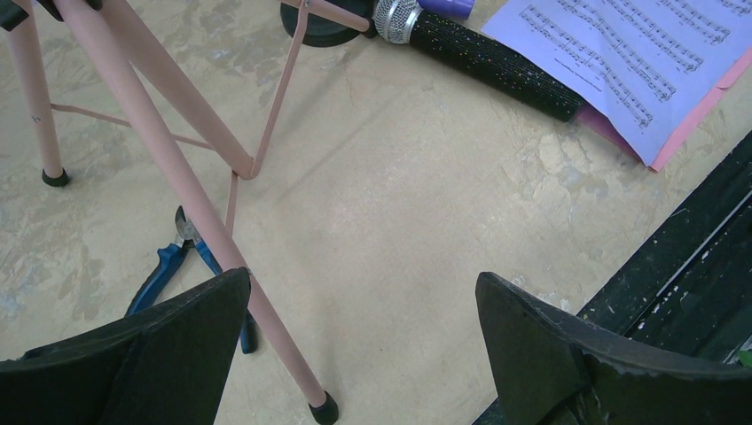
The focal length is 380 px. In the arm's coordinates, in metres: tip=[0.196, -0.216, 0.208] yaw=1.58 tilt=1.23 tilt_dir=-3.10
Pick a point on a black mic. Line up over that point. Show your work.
Black mic: pixel (408, 26)
Going straight down, the gripper lands at: (389, 328)
Error right in the picture ≈ 0.024 m
Error up in the picture ≈ 0.298 m
Picture right, in the arm's axes = (cos(yaw), sin(yaw)) = (cos(1.58), sin(1.58)) = (-0.009, 1.000)
Picture up, in the arm's axes = (-sin(yaw), cos(yaw)) = (-1.000, -0.009)
Move = error right · picture right + error up · picture up = 0.024 · (-0.009, 1.000) + 0.298 · (-1.000, -0.009) = (-0.298, 0.021) m
Target = tip + move = (0.196, -0.216) + (-0.298, 0.021) = (-0.102, -0.195) m
Distance to move = √((-0.298)² + 0.021²) = 0.299 m
Lined up already (within 0.02 m)? 0.299 ≥ 0.02, so no
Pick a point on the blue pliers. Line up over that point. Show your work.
Blue pliers: pixel (173, 254)
Going straight down, the gripper lands at: (389, 328)
Error right in the picture ≈ -0.194 m
Error up in the picture ≈ 0.062 m
Picture right, in the arm's axes = (cos(yaw), sin(yaw)) = (cos(1.58), sin(1.58)) = (-0.009, 1.000)
Picture up, in the arm's axes = (-sin(yaw), cos(yaw)) = (-1.000, -0.009)
Move = error right · picture right + error up · picture up = -0.194 · (-0.009, 1.000) + 0.062 · (-1.000, -0.009) = (-0.060, -0.195) m
Target = tip + move = (0.196, -0.216) + (-0.060, -0.195) = (0.136, -0.411) m
Distance to move = √((-0.060)² + (-0.195)²) = 0.204 m
Lined up already (within 0.02 m)? 0.204 ≥ 0.02, so no
